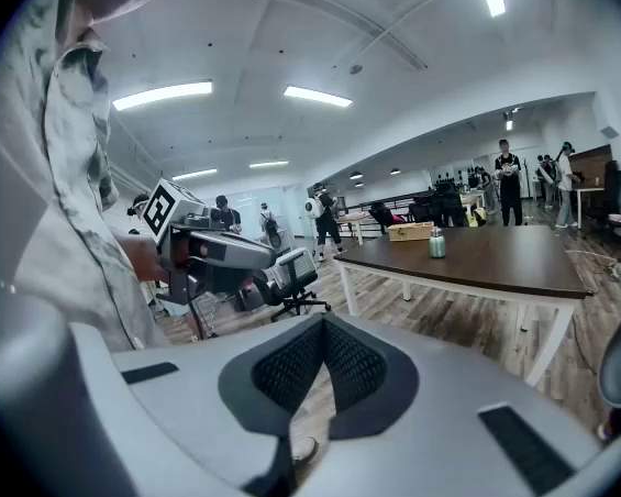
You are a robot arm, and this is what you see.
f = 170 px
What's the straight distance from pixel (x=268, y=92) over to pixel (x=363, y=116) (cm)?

233.1 cm

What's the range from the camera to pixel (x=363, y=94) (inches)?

110.9 in

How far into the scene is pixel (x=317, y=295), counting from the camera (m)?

2.317 m

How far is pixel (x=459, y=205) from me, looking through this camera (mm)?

1728 mm

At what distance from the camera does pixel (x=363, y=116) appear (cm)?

326.5 cm

